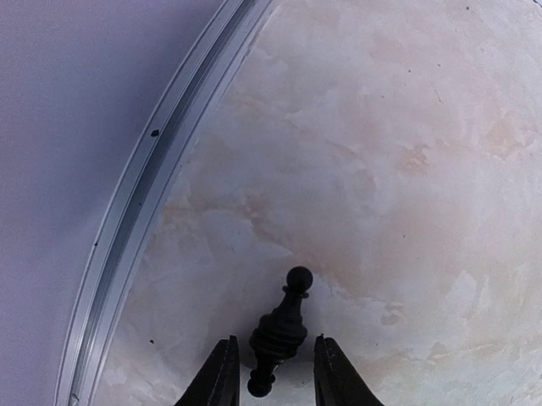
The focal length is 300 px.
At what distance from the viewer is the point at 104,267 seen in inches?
5.78

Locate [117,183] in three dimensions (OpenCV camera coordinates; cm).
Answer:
(-8.5, -1.1, 15.0)

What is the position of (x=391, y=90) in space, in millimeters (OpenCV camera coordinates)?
(47, -44, 106)

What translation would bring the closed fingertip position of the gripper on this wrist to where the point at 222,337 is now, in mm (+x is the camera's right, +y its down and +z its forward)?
(-19, -3, 5)

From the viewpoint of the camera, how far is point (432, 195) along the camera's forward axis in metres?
0.102

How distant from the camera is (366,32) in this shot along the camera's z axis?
0.108 m

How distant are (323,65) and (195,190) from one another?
6.9 cm

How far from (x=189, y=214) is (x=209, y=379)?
2.23 inches

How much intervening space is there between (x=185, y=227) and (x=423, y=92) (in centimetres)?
10.6

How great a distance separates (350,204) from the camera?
0.335 ft

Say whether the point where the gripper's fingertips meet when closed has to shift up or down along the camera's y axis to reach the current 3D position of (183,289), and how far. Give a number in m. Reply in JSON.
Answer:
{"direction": "up", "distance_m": 0.020}

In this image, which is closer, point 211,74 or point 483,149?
point 483,149

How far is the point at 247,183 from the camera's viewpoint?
0.104m

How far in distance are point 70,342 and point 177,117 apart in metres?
0.152

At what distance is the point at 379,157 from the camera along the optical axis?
0.103 m

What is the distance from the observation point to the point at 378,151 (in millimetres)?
104

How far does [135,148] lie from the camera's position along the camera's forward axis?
0.501 ft

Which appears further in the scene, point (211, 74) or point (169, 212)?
point (211, 74)

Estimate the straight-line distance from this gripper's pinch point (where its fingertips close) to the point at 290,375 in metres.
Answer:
0.014

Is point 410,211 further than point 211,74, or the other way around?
point 211,74

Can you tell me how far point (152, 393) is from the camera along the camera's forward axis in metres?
0.098

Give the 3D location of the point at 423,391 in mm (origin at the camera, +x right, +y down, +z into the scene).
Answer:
(62, 77, 95)

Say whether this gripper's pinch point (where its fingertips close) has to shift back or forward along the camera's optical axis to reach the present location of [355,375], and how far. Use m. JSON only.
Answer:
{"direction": "back", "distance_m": 0.027}

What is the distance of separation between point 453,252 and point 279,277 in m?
0.067

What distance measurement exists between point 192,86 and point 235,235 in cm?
10.0
